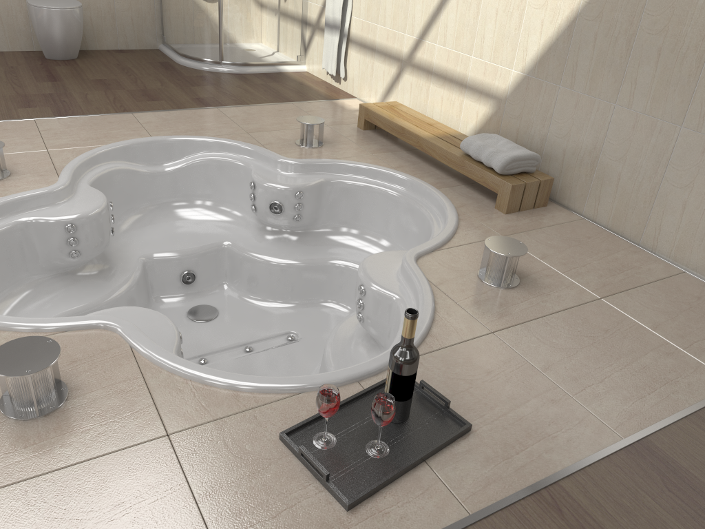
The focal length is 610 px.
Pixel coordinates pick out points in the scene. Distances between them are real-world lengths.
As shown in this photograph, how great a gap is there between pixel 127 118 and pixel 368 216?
147cm

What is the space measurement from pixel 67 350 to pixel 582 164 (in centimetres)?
218

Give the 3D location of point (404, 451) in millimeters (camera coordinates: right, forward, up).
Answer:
(120, 1415, -433)

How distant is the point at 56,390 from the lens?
149 centimetres

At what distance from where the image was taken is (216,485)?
4.26ft

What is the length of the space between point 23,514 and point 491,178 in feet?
7.09

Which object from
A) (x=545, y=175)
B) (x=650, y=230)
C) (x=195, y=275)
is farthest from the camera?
(x=195, y=275)

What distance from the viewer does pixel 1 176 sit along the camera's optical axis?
2551 mm

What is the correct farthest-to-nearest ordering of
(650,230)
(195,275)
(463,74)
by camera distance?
(463,74)
(195,275)
(650,230)

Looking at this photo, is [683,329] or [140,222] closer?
[683,329]

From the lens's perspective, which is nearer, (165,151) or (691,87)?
(691,87)

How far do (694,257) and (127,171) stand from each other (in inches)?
99.6

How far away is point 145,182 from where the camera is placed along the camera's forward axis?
3088 mm

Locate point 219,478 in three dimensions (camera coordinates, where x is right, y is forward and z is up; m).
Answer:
(-0.29, 1.32, -0.46)

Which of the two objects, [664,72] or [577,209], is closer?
[664,72]

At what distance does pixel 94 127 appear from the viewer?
3207 millimetres

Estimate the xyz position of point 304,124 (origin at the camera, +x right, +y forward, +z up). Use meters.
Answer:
(-0.25, 3.19, 0.73)

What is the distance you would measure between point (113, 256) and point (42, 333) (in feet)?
3.88

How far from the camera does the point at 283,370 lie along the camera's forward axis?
2625mm

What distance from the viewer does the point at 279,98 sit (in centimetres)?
400

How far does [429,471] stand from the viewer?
54.5 inches

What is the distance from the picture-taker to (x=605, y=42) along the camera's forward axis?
2.49 metres

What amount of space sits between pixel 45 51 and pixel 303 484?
4.14 meters
